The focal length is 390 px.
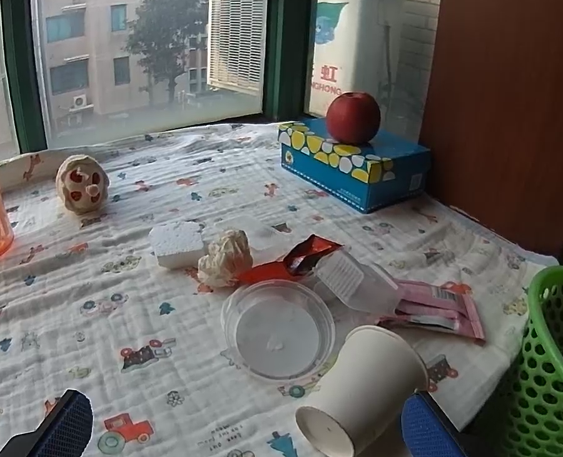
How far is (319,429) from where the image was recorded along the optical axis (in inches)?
9.26

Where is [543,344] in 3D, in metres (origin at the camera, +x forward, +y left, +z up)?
(0.278, -0.240, -0.093)

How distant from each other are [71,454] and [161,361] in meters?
0.240

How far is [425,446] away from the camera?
0.299 feet

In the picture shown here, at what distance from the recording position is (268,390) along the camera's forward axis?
0.295 metres

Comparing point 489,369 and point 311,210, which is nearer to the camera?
point 489,369

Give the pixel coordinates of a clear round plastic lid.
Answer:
(278,327)

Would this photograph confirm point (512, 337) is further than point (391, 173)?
No

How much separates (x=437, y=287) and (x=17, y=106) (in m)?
0.728

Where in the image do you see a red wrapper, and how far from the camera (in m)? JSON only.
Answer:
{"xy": [295, 264], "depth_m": 0.362}

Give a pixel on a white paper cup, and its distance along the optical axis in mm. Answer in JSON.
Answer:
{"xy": [361, 392], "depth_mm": 232}

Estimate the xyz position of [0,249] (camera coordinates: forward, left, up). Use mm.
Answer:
(429, 383, -16)

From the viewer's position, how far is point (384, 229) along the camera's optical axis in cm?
53.7

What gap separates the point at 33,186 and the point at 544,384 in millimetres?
818

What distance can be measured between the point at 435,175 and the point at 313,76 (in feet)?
2.356

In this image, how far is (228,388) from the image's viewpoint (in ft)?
0.962

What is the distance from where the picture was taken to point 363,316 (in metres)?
0.380

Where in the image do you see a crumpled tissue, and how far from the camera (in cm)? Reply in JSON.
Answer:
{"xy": [224, 256], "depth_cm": 37.9}

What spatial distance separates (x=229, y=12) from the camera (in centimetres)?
81.2

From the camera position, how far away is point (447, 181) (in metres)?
0.608

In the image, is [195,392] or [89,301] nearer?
[195,392]
